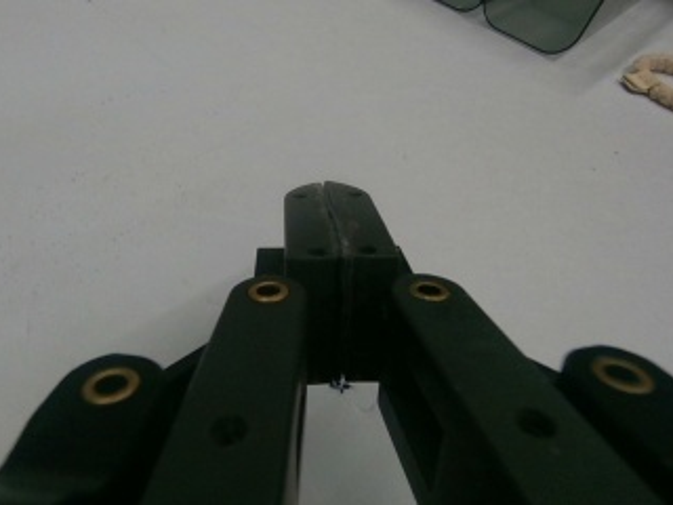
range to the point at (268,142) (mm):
180
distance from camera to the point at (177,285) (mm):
131
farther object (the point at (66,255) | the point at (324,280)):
point at (66,255)
